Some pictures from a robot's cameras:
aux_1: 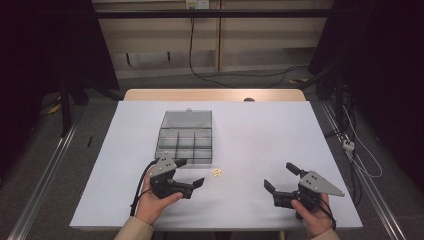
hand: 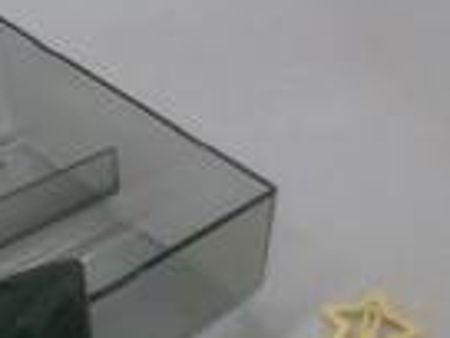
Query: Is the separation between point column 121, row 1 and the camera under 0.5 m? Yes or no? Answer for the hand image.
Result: yes
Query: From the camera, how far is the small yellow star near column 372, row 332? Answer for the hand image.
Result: 0.195 m
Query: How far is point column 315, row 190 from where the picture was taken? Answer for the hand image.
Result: 0.251 m
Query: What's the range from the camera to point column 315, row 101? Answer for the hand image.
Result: 0.300 m
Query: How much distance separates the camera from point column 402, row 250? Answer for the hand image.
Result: 0.227 m
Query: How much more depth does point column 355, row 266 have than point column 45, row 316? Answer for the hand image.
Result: 0.142 m
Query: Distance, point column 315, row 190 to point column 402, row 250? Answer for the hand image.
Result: 0.039 m
